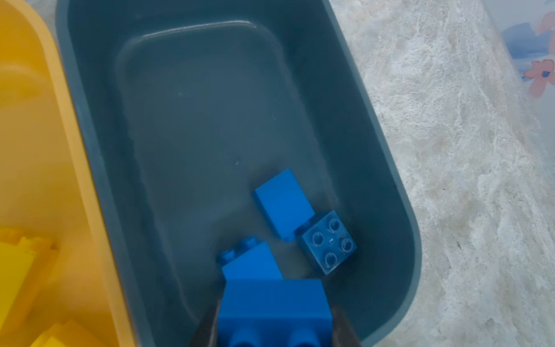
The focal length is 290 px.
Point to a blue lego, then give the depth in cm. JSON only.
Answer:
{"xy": [275, 330], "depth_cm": 7.2}

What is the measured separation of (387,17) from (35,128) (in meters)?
0.324

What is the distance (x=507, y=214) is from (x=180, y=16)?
358mm

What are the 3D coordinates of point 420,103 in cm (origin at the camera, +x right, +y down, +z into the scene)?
(14.6, -6.8, 29.5)

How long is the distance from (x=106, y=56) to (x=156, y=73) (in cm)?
3.3

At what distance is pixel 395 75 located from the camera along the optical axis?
29.1 cm

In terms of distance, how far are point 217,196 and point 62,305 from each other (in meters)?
0.109

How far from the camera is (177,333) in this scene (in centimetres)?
16.7

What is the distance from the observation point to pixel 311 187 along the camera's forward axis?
23.7cm

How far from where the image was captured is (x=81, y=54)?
15.1 centimetres

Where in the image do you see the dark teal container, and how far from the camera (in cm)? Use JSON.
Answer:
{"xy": [356, 78], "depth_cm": 19.1}

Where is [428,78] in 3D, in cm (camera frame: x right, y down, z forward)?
(15.9, -9.4, 30.5)

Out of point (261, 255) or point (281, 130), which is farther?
point (281, 130)

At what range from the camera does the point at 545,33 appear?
0.378 metres

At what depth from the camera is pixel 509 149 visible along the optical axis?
32.4cm

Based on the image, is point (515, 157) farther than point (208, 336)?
Yes

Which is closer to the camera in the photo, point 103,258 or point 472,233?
point 103,258

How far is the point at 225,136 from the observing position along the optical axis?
221 mm

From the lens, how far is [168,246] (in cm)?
19.6
